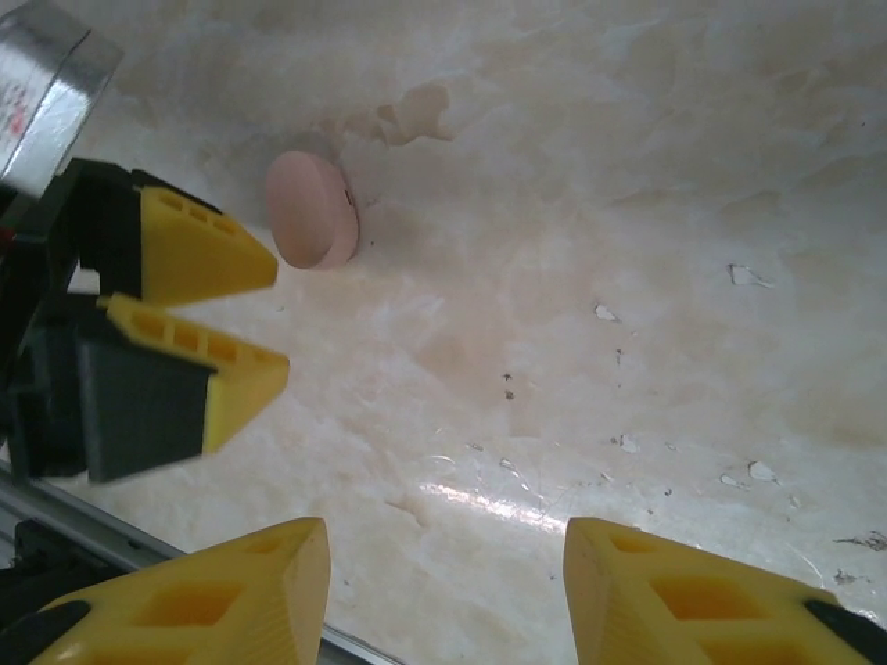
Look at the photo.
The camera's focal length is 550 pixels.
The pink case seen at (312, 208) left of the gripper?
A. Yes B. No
A

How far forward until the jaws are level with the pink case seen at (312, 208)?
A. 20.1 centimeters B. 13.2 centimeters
A

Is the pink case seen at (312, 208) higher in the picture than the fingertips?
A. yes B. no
A

